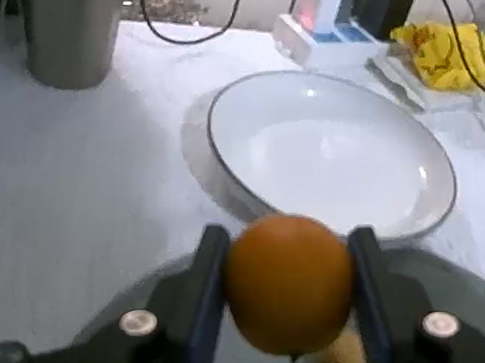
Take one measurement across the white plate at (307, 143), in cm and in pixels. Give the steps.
Actual size ≈ 17.5 cm
Edge pixels: (209, 114), (456, 193)
Size in the image = √((456 − 209)² + (193 − 114)²) = 259 px
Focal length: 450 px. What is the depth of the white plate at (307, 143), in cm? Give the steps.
Depth = focal length × actual size / size in the image = 450 × 17.5 / 259 = 30.4 cm
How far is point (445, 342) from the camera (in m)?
0.07
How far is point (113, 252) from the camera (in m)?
0.22
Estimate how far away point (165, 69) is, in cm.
37.1
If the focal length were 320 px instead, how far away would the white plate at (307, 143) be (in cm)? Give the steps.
Depth = focal length × actual size / size in the image = 320 × 17.5 / 259 = 21.6 cm
